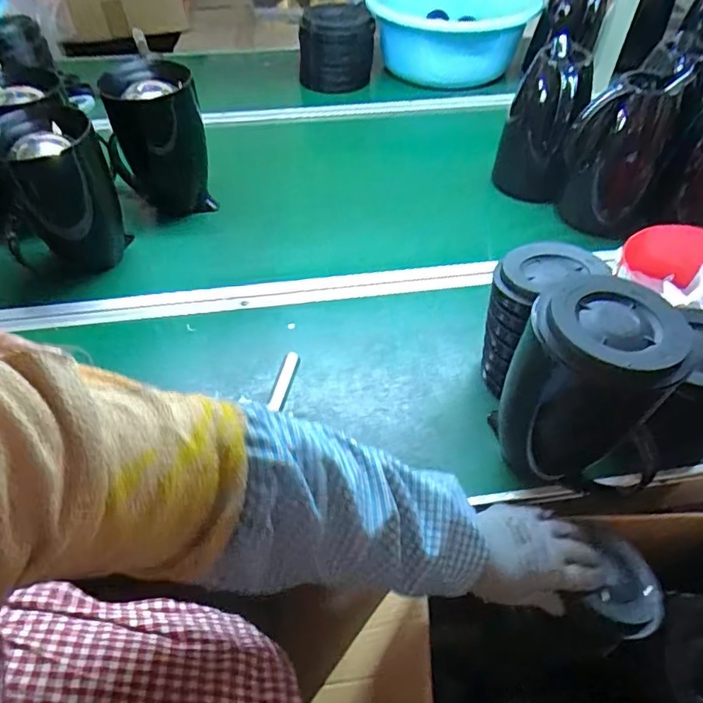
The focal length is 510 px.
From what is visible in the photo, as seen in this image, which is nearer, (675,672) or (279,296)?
(675,672)

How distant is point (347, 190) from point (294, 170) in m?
0.127

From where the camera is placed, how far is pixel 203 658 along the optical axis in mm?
354

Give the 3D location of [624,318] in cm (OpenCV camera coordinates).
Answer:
(22.4, -2.5, 42.7)

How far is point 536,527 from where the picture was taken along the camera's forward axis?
1.447 ft

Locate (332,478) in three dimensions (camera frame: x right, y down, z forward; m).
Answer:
(-0.013, 0.086, 0.333)

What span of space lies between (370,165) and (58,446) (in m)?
1.041

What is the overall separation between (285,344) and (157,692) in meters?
0.418

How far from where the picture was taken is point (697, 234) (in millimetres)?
684

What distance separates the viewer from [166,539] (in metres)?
0.271

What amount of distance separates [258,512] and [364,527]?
79 mm

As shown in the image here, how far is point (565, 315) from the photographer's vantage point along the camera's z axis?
0.428 m

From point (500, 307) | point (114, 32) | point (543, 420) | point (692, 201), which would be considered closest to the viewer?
point (543, 420)

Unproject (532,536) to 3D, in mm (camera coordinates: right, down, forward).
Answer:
(157, 161, 429)

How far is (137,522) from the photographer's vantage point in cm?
25.5

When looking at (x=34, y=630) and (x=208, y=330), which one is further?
(x=208, y=330)

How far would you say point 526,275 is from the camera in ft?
1.851

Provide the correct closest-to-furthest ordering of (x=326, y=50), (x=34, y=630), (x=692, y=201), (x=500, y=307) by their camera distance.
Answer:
(x=34, y=630)
(x=500, y=307)
(x=692, y=201)
(x=326, y=50)

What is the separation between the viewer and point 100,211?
2.391 ft

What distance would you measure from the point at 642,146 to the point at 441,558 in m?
0.709

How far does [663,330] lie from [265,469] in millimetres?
339

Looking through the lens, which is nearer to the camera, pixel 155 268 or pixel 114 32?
pixel 155 268

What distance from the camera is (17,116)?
66.9cm
